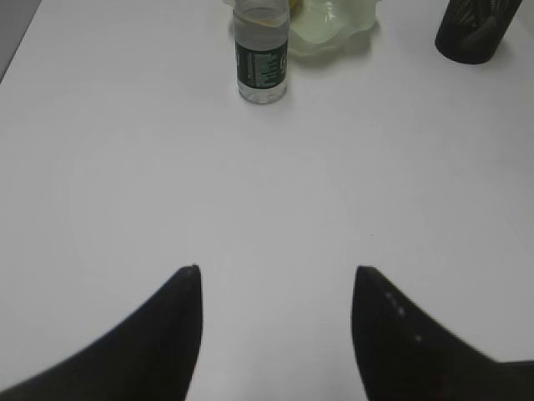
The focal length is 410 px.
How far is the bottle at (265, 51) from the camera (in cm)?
44.3
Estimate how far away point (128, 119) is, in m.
0.47
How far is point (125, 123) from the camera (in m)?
0.47
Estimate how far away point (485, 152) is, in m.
0.45
